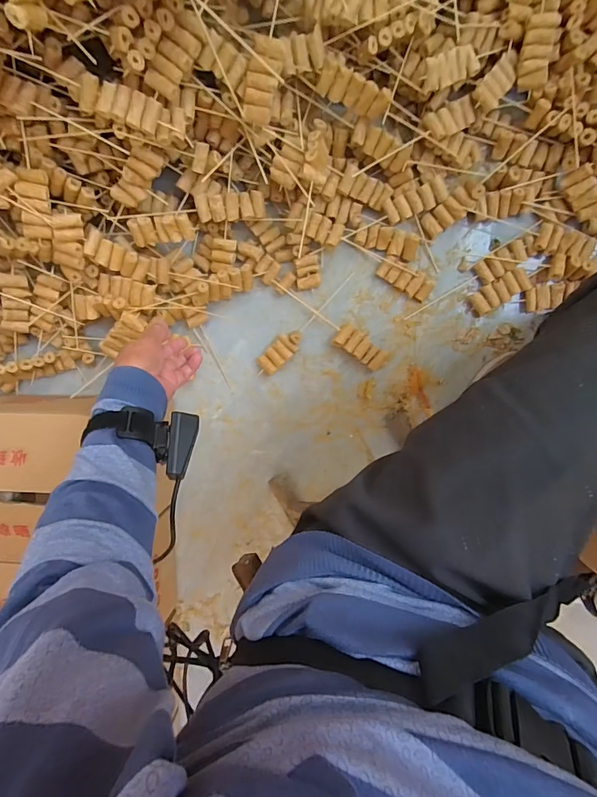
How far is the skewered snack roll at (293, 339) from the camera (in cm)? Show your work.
Edges: (351, 275), (261, 374)
True span ≈ 22.6 cm
Span in the image = √((351 - 261)² + (374 - 275)²) = 134 px
Focal length ≈ 420 px
Depth = focal length · true span / span in the image = 420 · 22.6 / 134 = 70.8 cm
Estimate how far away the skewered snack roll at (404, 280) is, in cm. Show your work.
Edges: (380, 262), (430, 294)
True span ≈ 9.7 cm
Span in the image = √((430 - 380)² + (294 - 262)²) = 59 px
Depth = focal length · true span / span in the image = 420 · 9.7 / 59 = 69.1 cm
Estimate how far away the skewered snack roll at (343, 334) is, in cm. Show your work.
Edges: (280, 287), (385, 361)
True span ≈ 21.3 cm
Span in the image = √((385 - 280)² + (361 - 287)²) = 128 px
Depth = focal length · true span / span in the image = 420 · 21.3 / 128 = 69.9 cm
